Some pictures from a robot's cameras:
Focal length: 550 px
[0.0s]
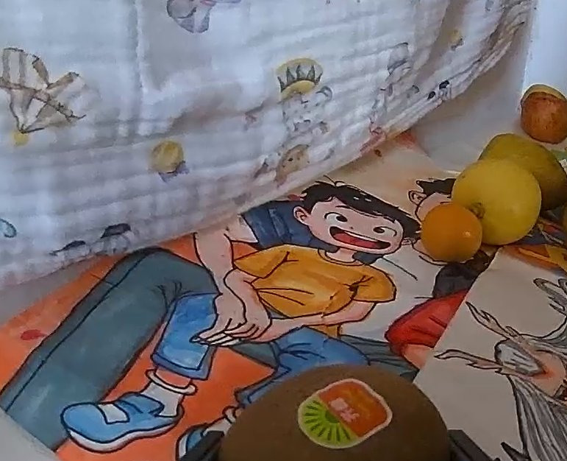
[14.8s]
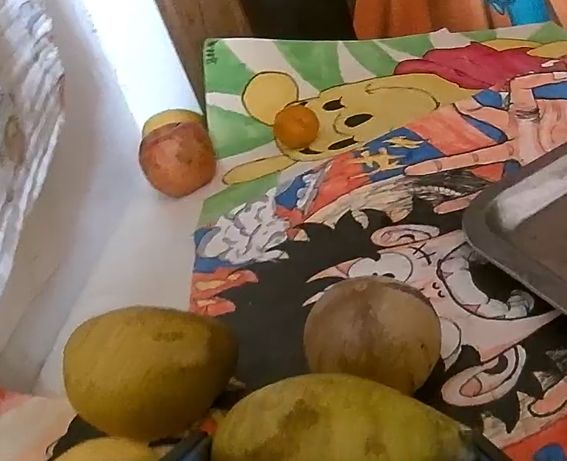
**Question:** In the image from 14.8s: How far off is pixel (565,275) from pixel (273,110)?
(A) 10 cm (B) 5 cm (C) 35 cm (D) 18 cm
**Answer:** C

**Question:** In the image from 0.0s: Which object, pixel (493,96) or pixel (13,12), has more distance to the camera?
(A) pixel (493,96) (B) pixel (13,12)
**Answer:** A

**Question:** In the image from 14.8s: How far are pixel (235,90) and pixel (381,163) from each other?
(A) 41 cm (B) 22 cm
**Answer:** B

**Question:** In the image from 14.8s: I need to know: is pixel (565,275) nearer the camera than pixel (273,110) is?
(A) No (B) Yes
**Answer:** B

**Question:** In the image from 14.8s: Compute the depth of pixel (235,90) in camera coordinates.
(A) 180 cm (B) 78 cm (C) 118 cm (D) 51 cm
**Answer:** D

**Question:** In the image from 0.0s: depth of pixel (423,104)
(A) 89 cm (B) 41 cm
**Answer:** B

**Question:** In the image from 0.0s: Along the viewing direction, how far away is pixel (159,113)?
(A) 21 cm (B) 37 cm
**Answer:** A

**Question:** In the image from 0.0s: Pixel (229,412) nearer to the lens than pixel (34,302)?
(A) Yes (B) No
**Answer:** A

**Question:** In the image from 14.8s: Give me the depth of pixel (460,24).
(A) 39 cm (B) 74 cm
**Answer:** B

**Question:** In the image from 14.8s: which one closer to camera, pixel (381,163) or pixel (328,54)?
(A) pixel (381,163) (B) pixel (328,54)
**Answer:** A

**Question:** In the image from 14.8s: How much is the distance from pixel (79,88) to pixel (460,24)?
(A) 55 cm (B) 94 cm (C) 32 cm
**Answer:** A

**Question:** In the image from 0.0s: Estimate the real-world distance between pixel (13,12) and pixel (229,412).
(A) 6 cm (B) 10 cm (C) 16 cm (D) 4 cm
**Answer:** C

